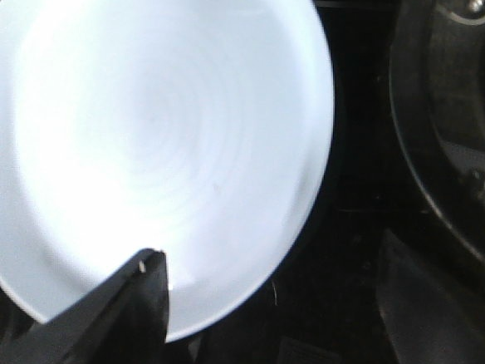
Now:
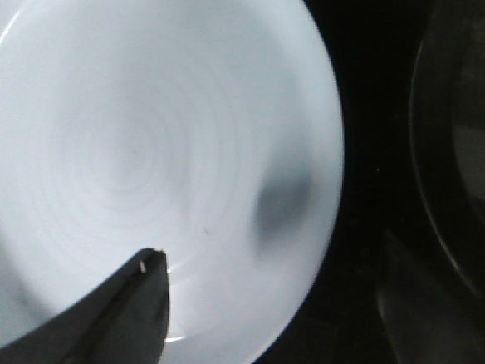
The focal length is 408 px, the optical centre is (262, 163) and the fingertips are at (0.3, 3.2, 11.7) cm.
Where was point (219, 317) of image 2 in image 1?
[225, 262]
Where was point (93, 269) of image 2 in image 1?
[112, 227]
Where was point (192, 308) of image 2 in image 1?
[201, 256]
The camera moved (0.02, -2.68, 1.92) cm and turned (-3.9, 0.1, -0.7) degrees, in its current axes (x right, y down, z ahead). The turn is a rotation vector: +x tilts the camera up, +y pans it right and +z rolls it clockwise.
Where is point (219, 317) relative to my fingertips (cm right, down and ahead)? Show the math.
In image 1: (225, 262)
Lens distortion: small
Corrected for the turn = (225, 262) rotated by (3.9, -0.1, 0.7) degrees = (224, 233)
Disparity in y = 233 − 317 = -84 px
Pixels from centre = 233 − 163 = 70 px
Depth = (focal length × move down − pixels from centre × move ahead) / disparity = (408 × (-2.68) − 70 × 1.92) / (-84) = (-1093.44 − 134.4) / (-84) = -1227.84 / (-84) = 14.6 cm
Right of the camera = (x − centre x) × depth / focal length = (219 − 262) × 14.6 / 408 = -1.5 cm
Down from the camera = (y − centre y) × depth / focal length = (317 − 163) × 14.6 / 408 = 5.5 cm
From the fingertips = (right, down, depth) − fingertips = (-1.5, 5.5, 14.6) − (0.3, 3.2, 11.7) = (-1.8, 2.3, 2.9) cm
If I closed now, would that point be between the fingertips? no
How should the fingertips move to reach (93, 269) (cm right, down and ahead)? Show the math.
In image 1: (112, 227)
Lens distortion: small
Corrected for the turn = (112, 227) rotated by (3.9, -0.1, 0.7) degrees = (112, 197)
Disparity in y = 197 − 269 = -72 px
Pixels from centre = 197 − 163 = 34 px
Depth = (focal length × move down − pixels from centre × move ahead) / disparity = (408 × (-2.68) − 34 × 1.92) / (-72) = (-1093.44 − 65.28) / (-72) = -1158.72 / (-72) = 16.1 cm
Right of the camera = (x − centre x) × depth / focal length = (93 − 262) × 16.1 / 408 = -6.7 cm
Down from the camera = (y − centre y) × depth / focal length = (269 − 163) × 16.1 / 408 = 4.2 cm
From the fingertips = (right, down, depth) − fingertips = (-6.7, 4.2, 16.1) − (0.3, 3.2, 11.7) = (-7.0, 1.0, 4.4) cm
If I closed now, would that point be between the fingertips? no
